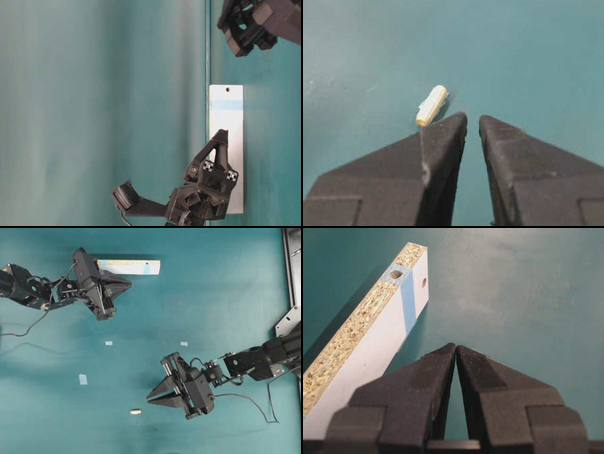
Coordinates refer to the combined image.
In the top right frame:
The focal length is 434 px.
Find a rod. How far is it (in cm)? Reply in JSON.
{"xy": [431, 105], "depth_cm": 23.4}
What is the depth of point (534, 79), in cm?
26.4
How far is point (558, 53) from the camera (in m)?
0.279
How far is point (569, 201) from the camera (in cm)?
8.1
